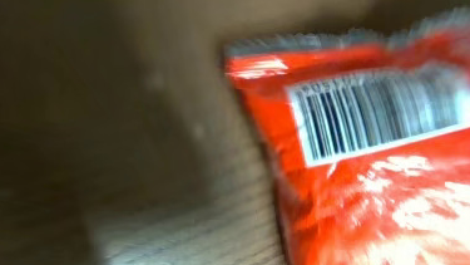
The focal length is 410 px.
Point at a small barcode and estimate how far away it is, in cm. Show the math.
Location: (366, 111)
Opposite edges: (377, 71), (395, 144)
Apparent span = sqrt((395 - 377)^2 + (144 - 71)^2) = 75 px
Actual span: about 1.9 cm
Distance from the camera = focal length * actual span / apparent span = 410 * 1.9 / 75 = 10.4 cm
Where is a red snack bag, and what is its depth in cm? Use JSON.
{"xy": [438, 128], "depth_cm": 9.9}
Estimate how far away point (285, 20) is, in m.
0.111
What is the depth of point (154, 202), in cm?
10.6
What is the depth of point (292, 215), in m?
0.109
